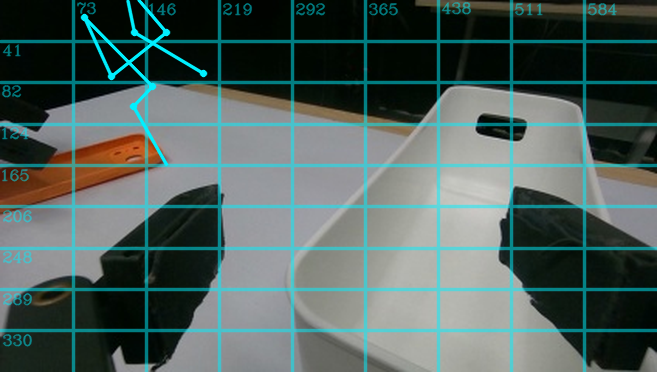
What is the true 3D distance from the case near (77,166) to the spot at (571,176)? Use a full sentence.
The estimated distance from the spot at (571,176) to the case near (77,166) is 44.2 cm.
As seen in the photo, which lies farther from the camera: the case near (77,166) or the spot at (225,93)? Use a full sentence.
Checking the case near (77,166) against the spot at (225,93), the farther from the camera turns out to be the spot at (225,93).
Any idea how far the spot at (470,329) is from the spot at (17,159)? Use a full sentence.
As the crow flies, the spot at (470,329) to the spot at (17,159) is 35.7 cm.
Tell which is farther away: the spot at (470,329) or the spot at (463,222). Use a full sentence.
Checking the spot at (470,329) against the spot at (463,222), the farther from the camera turns out to be the spot at (463,222).
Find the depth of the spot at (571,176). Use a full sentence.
The spot at (571,176) appears at a camera distance of 20.7 cm.
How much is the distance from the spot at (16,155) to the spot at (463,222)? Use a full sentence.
The spot at (16,155) and the spot at (463,222) are 36.8 cm apart.
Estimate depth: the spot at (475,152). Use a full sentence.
From the viewpoint of this photo, the spot at (475,152) is 31.3 cm away.
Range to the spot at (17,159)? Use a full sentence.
Measured from the camera, the spot at (17,159) is 27.1 cm away.
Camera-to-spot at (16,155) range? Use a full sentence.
Measured from the camera, the spot at (16,155) is 26.9 cm away.
